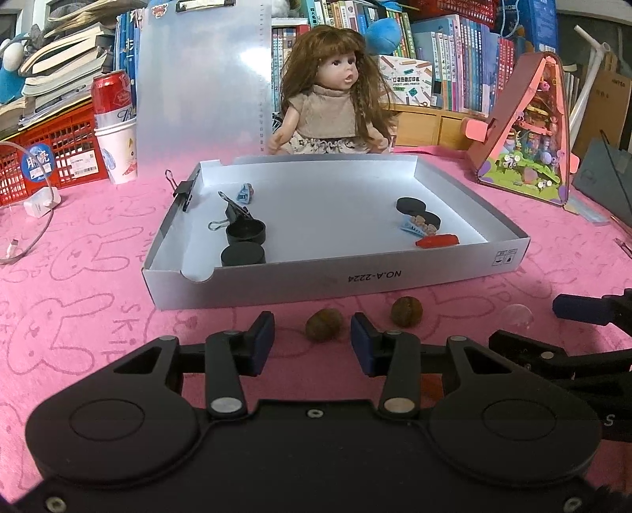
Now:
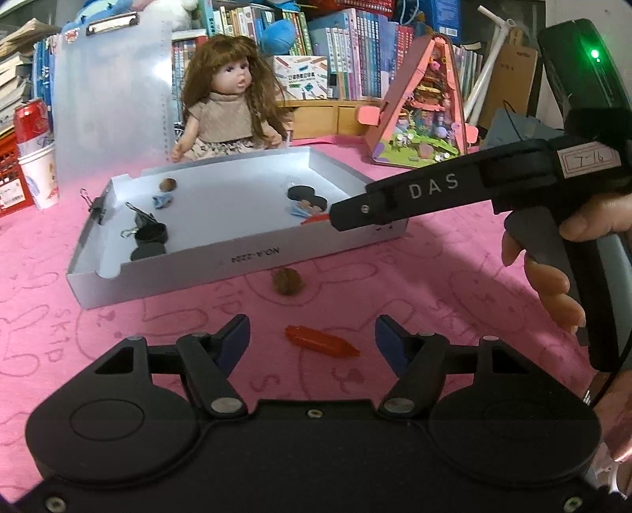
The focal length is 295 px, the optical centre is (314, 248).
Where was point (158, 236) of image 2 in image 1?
[255, 235]
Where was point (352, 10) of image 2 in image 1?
[456, 16]
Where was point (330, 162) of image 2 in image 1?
[440, 176]
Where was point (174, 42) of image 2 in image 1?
[273, 28]
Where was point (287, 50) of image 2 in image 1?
[392, 50]
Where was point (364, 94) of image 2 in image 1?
[466, 106]
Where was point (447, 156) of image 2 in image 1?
[549, 184]
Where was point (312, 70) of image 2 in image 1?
[417, 74]
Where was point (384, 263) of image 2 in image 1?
[500, 299]
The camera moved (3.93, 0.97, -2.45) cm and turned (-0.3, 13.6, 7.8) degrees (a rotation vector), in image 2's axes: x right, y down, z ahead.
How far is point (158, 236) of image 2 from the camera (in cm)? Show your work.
Match in image 1: (255, 235)
Lens distortion: too large to triangulate
Depth by eye ≈ 24.4 cm
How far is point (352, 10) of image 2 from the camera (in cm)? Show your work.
Match in image 1: (456, 16)
Lens distortion: too large to triangulate
Depth by eye ≈ 49.6 cm
